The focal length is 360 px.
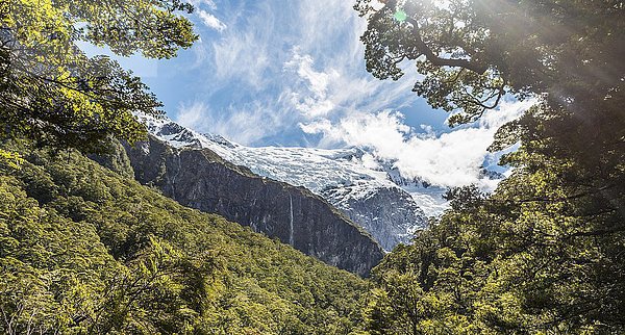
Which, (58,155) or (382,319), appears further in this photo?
(382,319)

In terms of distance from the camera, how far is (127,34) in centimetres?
758

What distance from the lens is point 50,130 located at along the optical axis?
22.1 ft

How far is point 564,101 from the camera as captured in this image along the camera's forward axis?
861 cm

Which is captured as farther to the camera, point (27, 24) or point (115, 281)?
point (115, 281)

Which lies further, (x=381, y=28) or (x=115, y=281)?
(x=115, y=281)

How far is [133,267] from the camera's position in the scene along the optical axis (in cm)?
1554

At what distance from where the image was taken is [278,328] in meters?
46.2

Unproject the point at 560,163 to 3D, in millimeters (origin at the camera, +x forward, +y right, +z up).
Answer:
(10203, 7122, 105)

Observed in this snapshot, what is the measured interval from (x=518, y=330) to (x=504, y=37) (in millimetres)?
10980

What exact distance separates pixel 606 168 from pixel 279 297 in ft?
195

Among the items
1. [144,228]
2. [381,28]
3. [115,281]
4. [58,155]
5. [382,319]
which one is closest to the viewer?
[58,155]

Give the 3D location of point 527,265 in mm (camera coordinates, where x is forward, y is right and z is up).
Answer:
(11031, 6667, -3051)

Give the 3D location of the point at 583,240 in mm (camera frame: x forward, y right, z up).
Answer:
(10906, 8315, -2250)

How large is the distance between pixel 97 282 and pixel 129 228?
40763 millimetres

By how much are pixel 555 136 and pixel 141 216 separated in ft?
251

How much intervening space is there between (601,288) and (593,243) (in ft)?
5.39

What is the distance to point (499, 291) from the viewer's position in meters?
17.5

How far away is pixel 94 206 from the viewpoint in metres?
71.0

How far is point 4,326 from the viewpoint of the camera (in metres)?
12.9

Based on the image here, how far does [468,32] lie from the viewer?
1134cm

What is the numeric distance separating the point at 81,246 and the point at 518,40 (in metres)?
44.7

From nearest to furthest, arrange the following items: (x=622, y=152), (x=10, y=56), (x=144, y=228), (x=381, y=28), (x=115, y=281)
(x=10, y=56), (x=622, y=152), (x=381, y=28), (x=115, y=281), (x=144, y=228)
